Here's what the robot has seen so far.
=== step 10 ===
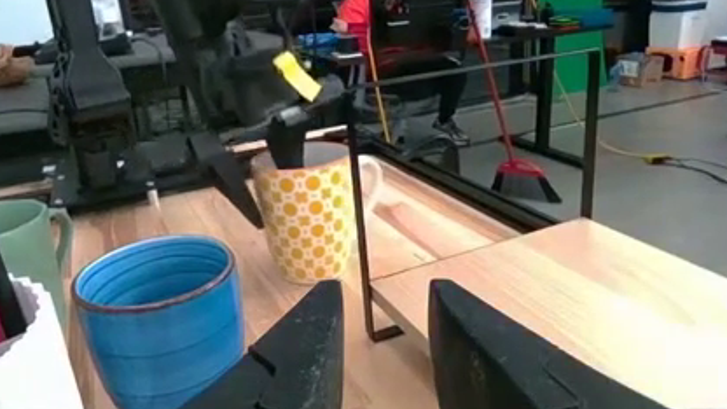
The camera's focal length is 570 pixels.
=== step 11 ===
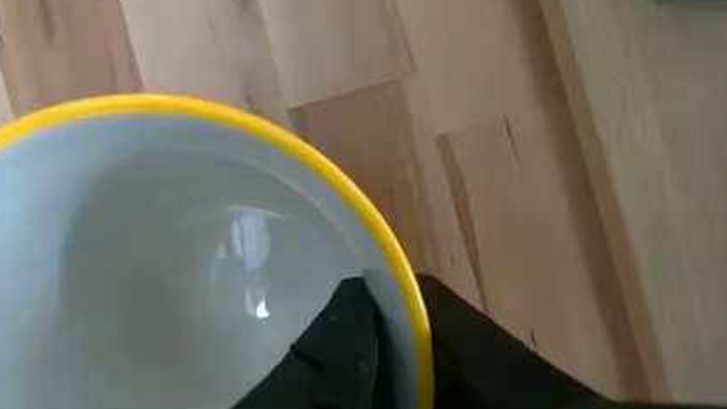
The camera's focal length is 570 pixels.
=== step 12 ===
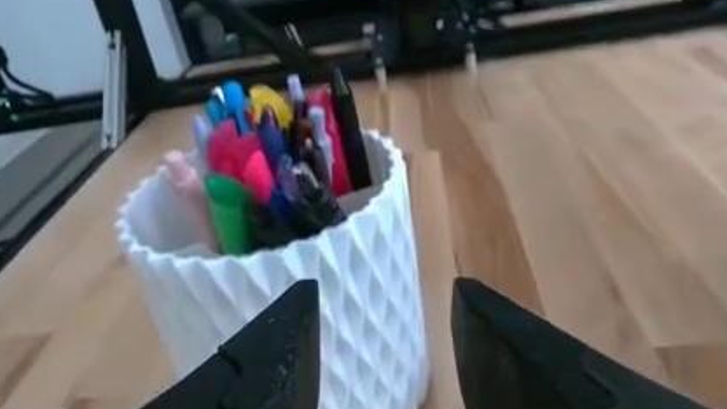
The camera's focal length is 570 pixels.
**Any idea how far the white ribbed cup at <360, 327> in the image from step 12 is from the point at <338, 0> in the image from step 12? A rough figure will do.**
85 cm

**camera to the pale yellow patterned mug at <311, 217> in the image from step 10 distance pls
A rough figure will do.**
45 cm

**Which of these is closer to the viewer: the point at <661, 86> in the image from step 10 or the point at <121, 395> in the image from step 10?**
the point at <121, 395> in the image from step 10

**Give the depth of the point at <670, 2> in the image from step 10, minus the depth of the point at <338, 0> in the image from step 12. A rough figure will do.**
342 cm

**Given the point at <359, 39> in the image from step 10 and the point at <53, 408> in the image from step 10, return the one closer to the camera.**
the point at <53, 408> in the image from step 10

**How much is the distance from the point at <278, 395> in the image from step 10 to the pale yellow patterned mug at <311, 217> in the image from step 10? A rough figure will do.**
39 cm

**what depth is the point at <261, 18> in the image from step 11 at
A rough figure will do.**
18 cm

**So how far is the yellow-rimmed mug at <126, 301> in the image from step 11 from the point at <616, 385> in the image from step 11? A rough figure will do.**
16 cm

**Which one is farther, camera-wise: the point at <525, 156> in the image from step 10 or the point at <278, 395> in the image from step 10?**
the point at <525, 156> in the image from step 10

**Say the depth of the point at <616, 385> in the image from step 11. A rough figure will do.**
19 cm

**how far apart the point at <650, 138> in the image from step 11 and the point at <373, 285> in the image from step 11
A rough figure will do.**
9 cm

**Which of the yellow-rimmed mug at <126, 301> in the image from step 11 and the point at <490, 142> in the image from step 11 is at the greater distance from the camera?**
the point at <490, 142> in the image from step 11

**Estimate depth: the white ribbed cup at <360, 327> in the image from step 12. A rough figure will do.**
21 cm

